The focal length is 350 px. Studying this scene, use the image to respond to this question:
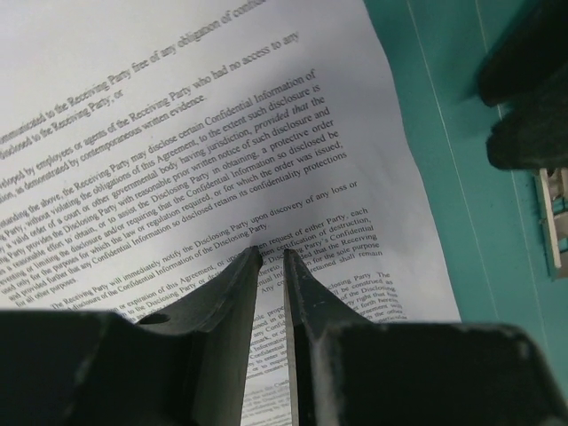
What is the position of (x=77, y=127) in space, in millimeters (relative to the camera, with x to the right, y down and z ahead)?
(-74, -32, 124)

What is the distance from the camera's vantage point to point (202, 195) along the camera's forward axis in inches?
5.47

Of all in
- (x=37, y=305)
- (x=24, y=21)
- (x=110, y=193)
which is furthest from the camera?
(x=37, y=305)

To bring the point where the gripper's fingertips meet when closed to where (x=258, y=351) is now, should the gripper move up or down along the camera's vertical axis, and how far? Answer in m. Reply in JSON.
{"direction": "down", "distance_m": 0.052}

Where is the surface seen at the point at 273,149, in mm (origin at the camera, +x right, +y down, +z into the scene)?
(-3, -25, 131)

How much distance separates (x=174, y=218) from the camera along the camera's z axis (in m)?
0.142

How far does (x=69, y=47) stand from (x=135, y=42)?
0.85 inches

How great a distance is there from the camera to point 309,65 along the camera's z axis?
0.390ft

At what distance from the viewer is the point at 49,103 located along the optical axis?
12.0 cm

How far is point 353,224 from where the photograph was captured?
0.147 metres

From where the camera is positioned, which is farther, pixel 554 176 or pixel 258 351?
pixel 258 351

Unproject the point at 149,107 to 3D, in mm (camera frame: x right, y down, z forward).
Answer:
(-47, -38, 122)

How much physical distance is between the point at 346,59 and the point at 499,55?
0.050 m

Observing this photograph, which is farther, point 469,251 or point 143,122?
point 469,251

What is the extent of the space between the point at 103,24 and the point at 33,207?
0.252 feet

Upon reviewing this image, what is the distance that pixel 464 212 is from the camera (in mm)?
147

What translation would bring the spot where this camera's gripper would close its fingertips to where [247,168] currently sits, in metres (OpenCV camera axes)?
(-0.008, -0.036, -0.015)

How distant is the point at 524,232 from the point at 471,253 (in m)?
0.024

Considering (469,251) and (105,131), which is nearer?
(105,131)

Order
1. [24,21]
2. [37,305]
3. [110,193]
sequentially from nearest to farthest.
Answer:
[24,21], [110,193], [37,305]

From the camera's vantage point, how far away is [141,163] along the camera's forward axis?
0.131 meters

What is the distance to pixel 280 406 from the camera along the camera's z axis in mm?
199

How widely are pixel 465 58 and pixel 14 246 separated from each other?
7.52 inches

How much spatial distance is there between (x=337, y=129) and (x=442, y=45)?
45mm

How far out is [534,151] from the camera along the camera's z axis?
91 millimetres

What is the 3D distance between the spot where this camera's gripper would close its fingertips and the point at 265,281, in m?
0.016

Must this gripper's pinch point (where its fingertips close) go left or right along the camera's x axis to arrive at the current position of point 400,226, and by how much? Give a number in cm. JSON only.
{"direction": "right", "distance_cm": 5.6}
